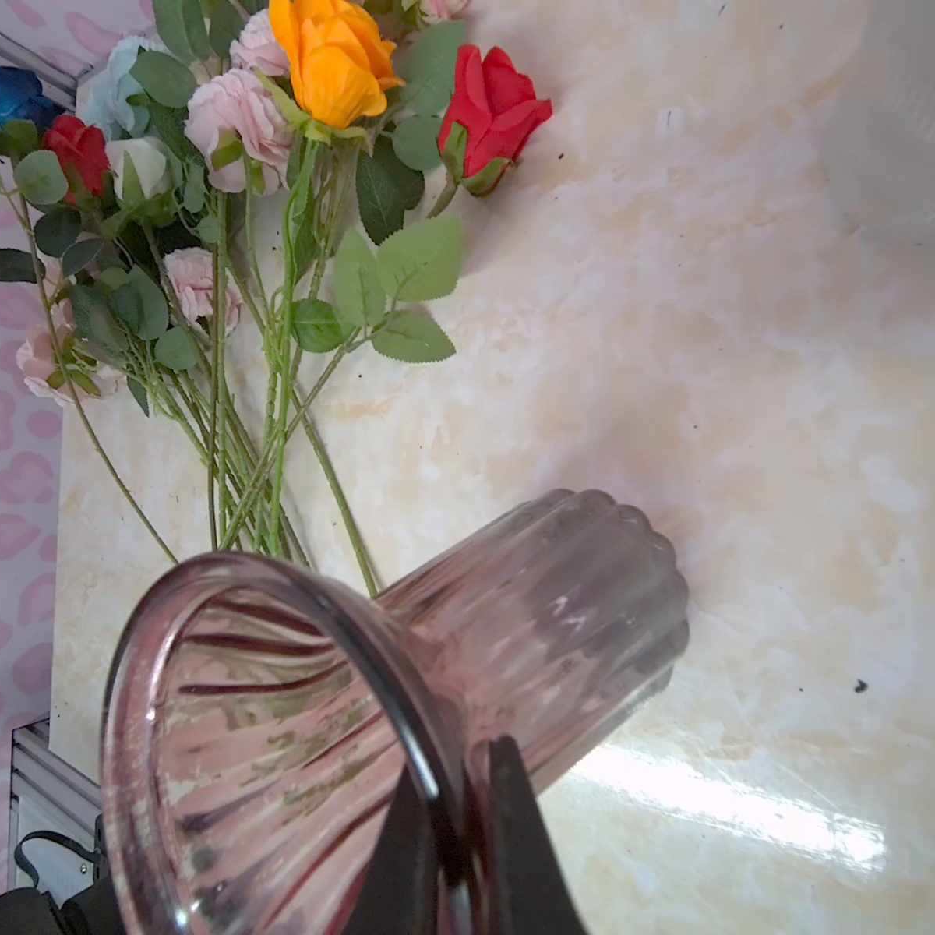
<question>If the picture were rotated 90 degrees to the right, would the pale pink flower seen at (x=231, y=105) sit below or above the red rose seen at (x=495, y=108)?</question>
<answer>above</answer>
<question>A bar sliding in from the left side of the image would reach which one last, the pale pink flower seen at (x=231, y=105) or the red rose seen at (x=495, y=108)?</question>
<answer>the red rose</answer>
